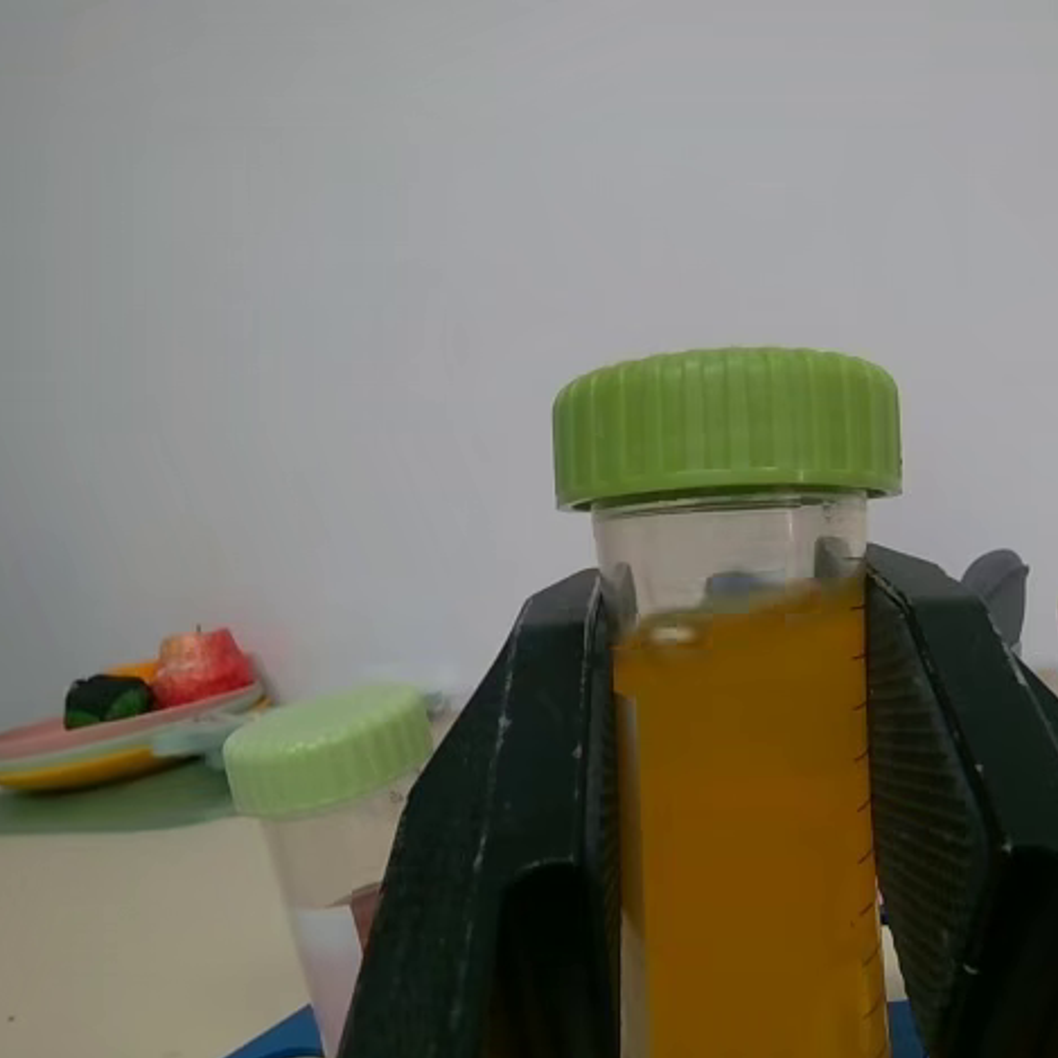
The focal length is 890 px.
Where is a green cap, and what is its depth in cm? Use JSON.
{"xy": [702, 418], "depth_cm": 7.3}
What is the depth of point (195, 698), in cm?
71.7
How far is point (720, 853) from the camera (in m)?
0.08
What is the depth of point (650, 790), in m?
0.08
